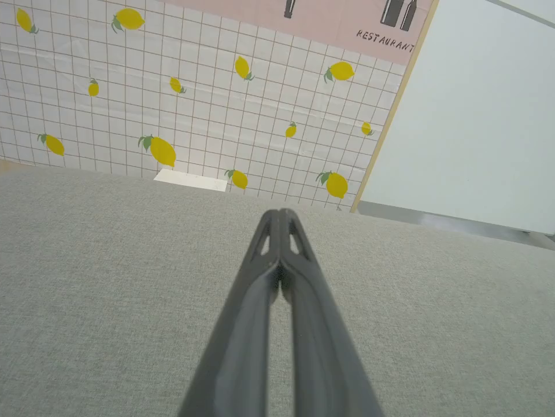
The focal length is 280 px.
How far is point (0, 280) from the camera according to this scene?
0.718ft

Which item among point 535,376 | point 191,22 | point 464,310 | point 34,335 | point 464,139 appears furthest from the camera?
point 464,139

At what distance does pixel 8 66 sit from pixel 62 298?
91.3cm

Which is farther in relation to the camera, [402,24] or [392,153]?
[392,153]

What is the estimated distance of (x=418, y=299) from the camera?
0.317 meters

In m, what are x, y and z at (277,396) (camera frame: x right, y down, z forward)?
(0.000, 0.129, 0.195)

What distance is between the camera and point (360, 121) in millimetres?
880

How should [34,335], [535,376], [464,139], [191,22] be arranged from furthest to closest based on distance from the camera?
1. [464,139]
2. [191,22]
3. [535,376]
4. [34,335]

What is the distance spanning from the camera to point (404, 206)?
124.6cm

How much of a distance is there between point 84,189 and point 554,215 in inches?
72.65

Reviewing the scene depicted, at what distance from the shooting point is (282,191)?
98.5 centimetres

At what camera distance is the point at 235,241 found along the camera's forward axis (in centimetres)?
33.0

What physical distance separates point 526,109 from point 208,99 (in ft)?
3.876

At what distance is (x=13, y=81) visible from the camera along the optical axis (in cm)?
74.7

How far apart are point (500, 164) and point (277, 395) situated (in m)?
1.384

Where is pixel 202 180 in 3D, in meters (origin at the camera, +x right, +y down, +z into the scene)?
(-0.251, -0.094, 0.919)

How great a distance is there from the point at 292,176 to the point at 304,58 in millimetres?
364

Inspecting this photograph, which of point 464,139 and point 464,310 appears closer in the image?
point 464,310

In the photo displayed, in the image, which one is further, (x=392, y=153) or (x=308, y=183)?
(x=392, y=153)

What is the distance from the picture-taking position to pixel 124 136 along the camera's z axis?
0.857 m

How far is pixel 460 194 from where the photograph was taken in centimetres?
123.2

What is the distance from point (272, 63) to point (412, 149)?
2.172 feet

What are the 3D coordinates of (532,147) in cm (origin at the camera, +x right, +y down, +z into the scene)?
(104.3, -25.0, 113.4)
